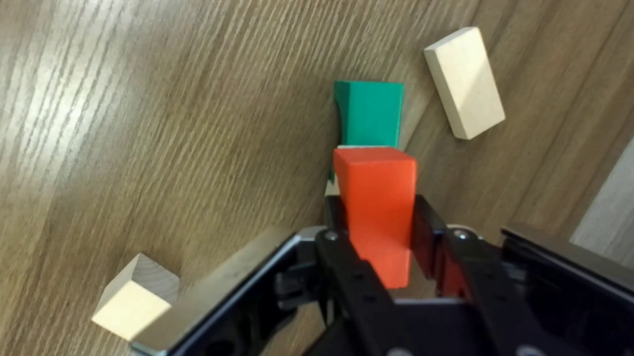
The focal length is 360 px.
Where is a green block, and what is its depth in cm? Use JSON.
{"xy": [374, 113], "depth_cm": 18.8}
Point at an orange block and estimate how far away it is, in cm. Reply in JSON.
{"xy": [381, 217], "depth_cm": 15.8}
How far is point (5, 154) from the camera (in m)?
0.184
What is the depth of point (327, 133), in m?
0.217
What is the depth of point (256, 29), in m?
0.193
